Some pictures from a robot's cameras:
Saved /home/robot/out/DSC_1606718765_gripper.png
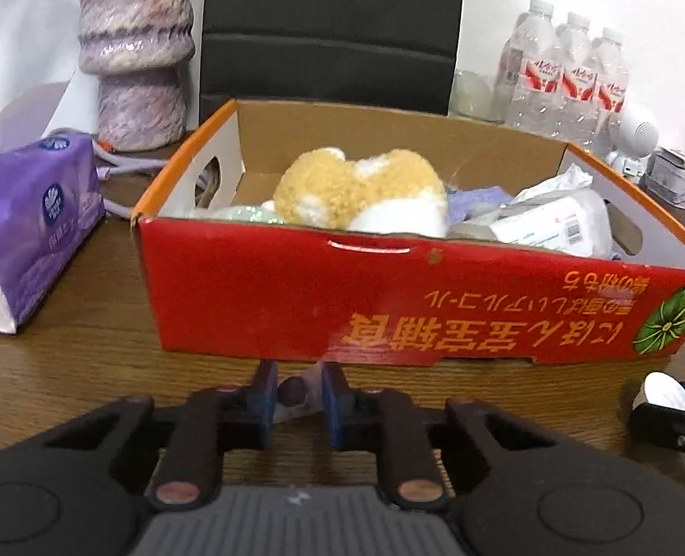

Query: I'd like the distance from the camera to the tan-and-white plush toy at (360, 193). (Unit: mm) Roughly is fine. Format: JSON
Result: {"answer_mm": 218}
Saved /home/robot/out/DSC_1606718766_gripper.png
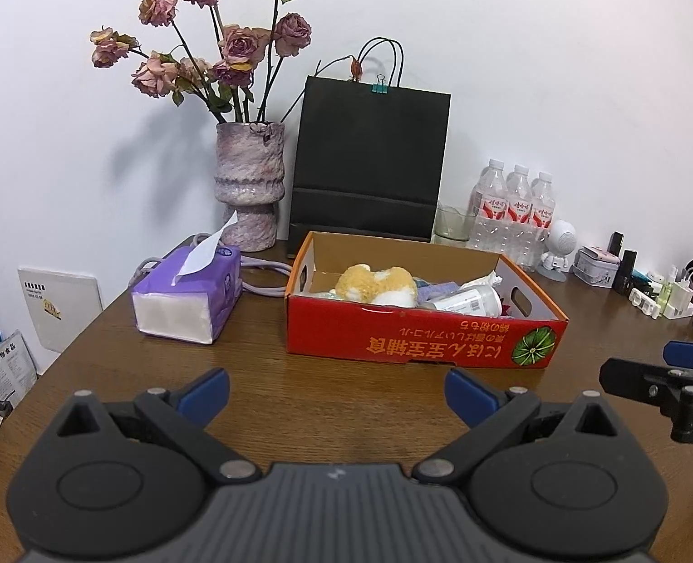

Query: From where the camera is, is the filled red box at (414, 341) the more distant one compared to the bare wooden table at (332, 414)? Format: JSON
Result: {"answer": true}
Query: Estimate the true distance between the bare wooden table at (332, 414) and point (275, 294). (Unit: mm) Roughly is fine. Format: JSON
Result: {"answer_mm": 224}
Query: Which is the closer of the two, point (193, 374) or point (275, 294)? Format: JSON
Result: {"answer": "point (193, 374)"}
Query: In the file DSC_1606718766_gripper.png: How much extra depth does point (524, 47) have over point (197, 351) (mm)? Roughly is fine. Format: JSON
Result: {"answer_mm": 188}
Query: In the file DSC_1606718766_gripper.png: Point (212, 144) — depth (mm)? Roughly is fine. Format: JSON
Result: {"answer_mm": 641}
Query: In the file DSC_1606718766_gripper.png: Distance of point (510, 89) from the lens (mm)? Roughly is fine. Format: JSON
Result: {"answer_mm": 580}
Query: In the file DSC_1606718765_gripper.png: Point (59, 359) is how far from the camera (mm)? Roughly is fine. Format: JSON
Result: {"answer_mm": 168}
